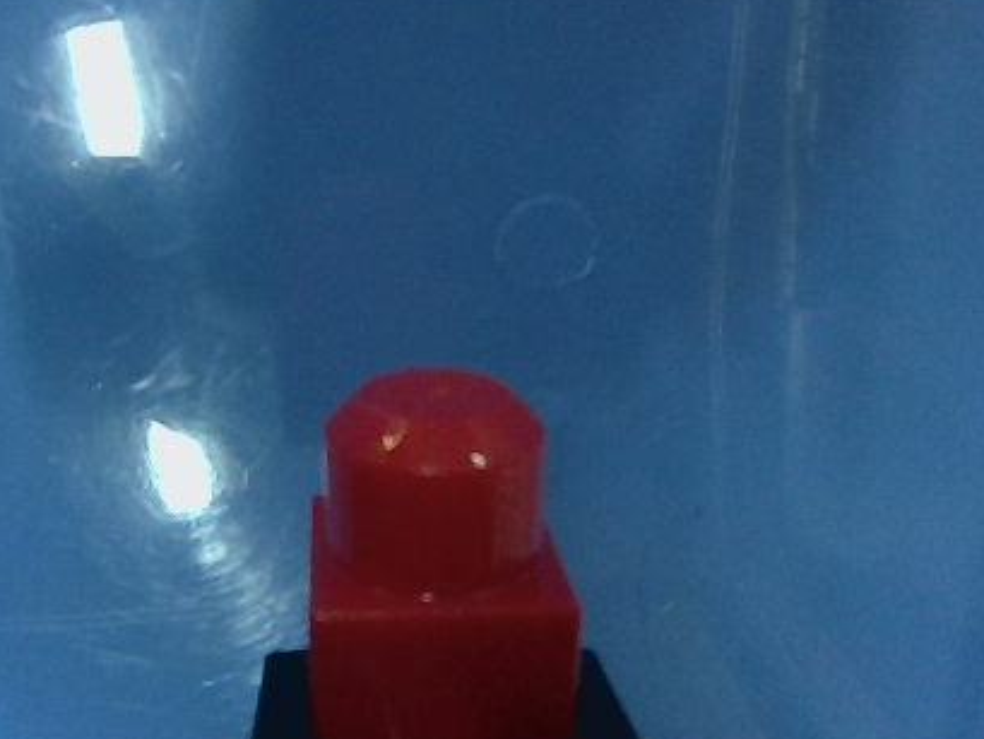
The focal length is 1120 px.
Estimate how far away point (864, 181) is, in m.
0.176
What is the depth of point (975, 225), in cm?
18.1
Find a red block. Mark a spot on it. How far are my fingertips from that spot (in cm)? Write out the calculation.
Where the fingertips would meet: at (429, 717), depth ≈ 16.0 cm
Red block: at (441, 595), depth ≈ 12.7 cm
Forward = object depth − fingertip depth = 12.7 − 16.0 = -3.3 cm
Right of the fingertips ≈ -0.1 cm
Down from the fingertips ≈ -2.6 cm
Distance = √(forward² + right² + down²) = √((-3.3)² + (-0.1)² + (-2.6)²) = 4.2 cm
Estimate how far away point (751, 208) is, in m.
0.176
